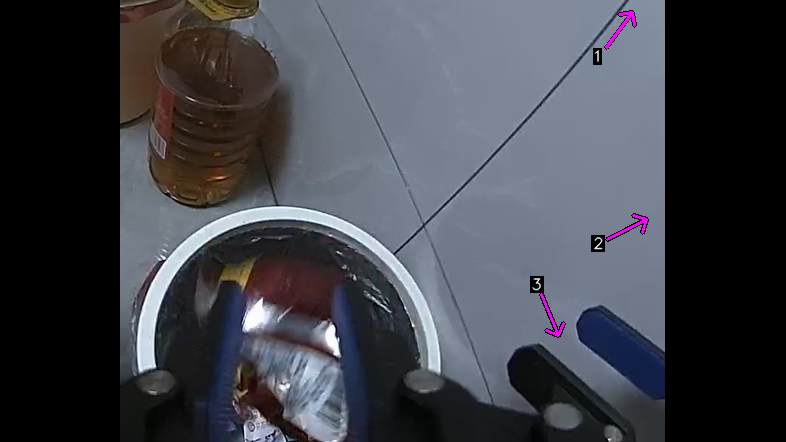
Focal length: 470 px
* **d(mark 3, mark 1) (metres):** 0.20
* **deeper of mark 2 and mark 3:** mark 3
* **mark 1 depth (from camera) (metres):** 0.21
